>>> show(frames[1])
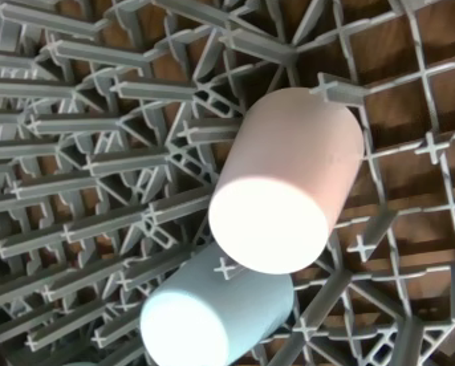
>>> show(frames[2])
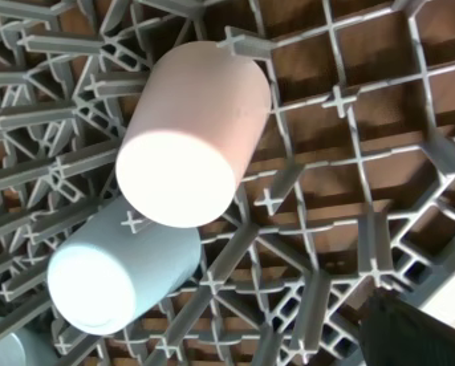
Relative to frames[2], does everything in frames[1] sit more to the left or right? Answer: right
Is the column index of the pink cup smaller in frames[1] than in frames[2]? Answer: no
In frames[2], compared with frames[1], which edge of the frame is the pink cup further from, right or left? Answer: right
